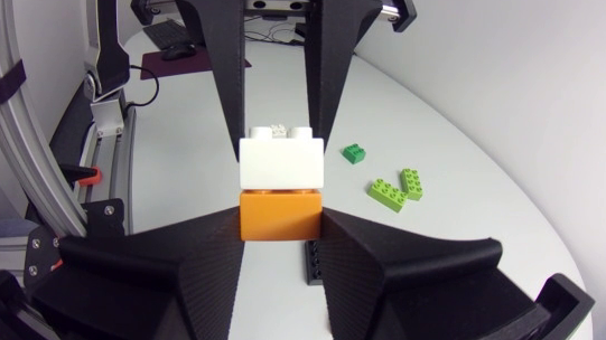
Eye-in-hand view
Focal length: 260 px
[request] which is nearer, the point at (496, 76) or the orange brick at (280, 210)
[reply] The closer one is the orange brick at (280, 210).
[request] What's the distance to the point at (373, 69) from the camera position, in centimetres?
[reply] Roughly 94.3 cm.
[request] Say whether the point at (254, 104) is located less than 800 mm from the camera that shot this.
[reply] Yes
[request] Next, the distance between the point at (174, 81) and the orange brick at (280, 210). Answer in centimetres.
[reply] It comes to 66.1 cm.
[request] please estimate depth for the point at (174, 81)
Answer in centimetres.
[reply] Depth: 60.0 cm.
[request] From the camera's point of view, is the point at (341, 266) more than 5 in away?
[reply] No
